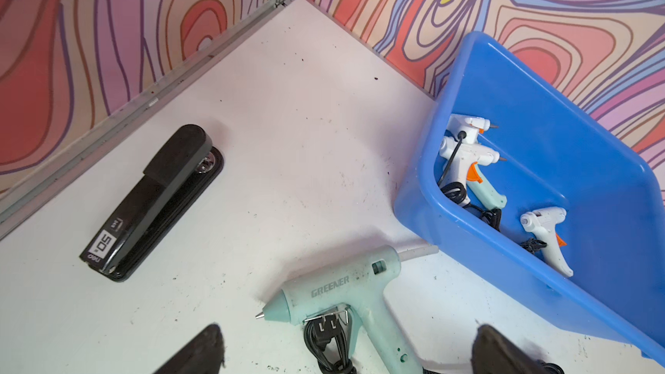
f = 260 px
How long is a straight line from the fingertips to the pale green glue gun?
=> 19 centimetres.
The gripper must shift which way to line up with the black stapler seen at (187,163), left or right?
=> Left.
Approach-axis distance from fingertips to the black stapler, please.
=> 17 centimetres.
